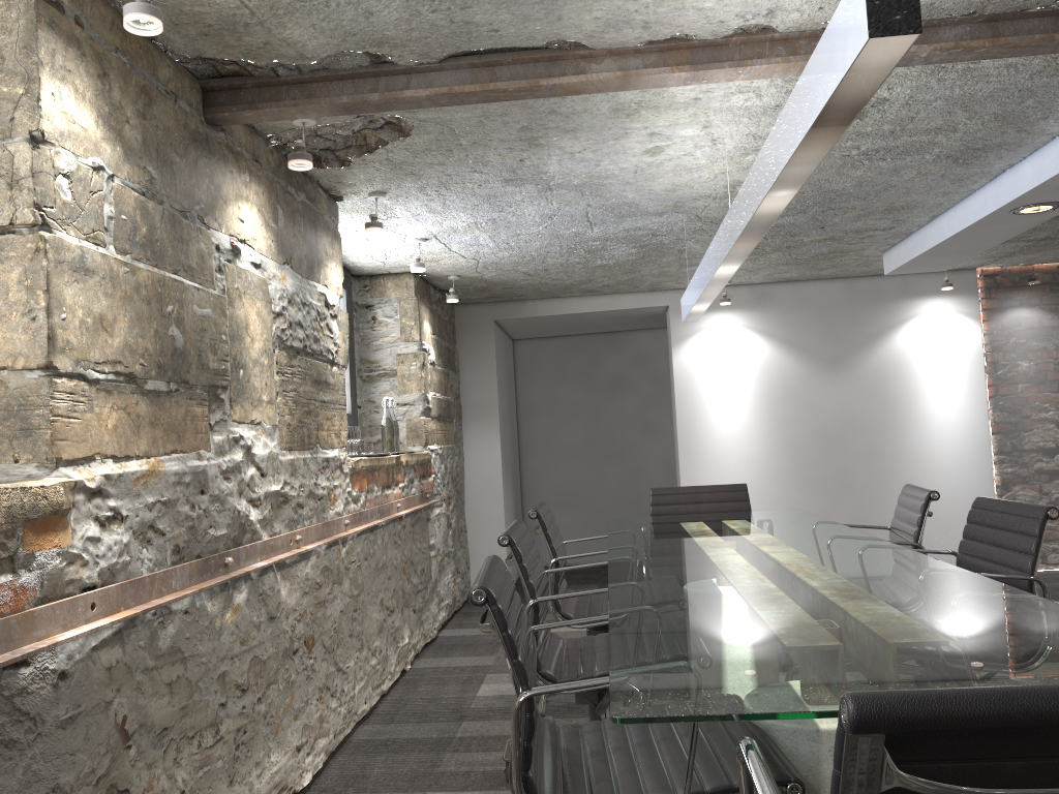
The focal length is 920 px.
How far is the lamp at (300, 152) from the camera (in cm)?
285.8
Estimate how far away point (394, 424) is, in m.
4.853
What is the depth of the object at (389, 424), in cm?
479.7
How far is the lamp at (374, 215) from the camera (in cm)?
376.3
